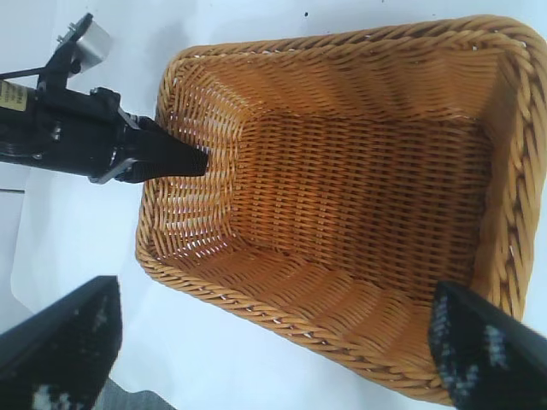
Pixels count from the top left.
Which of the spot at pixel x=297, y=266 and the spot at pixel x=399, y=63 is the camera farther from? -> The spot at pixel x=297, y=266
Which of the spot at pixel x=261, y=54 and the spot at pixel x=426, y=59 is the camera farther from? -> The spot at pixel x=261, y=54
Which of the spot at pixel x=470, y=190 and the spot at pixel x=326, y=33 is the camera farther from? -> The spot at pixel x=326, y=33
Depth to the spot at pixel x=321, y=155, please. -> 34.5 centimetres
